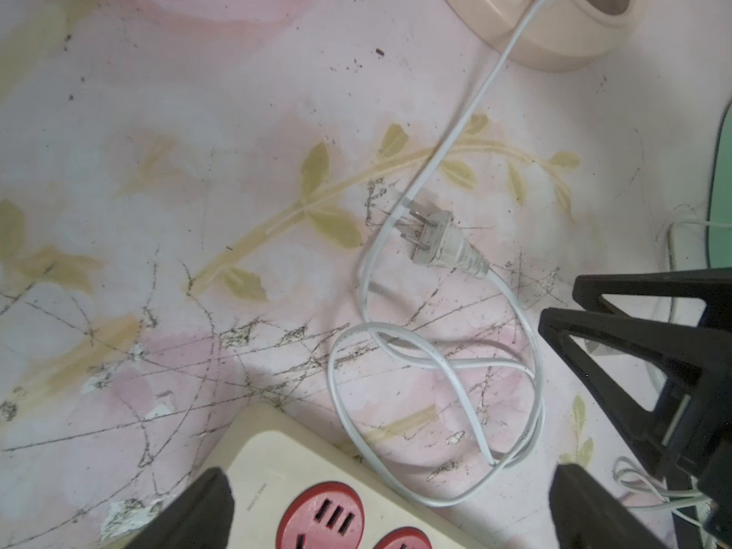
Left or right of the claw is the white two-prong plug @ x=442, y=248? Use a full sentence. The white two-prong plug @ x=442, y=248 is positioned to the gripper's right.
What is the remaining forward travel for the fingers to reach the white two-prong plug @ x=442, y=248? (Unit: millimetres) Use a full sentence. The remaining forward travel before the fingers are even with the white two-prong plug @ x=442, y=248 is 125 mm.
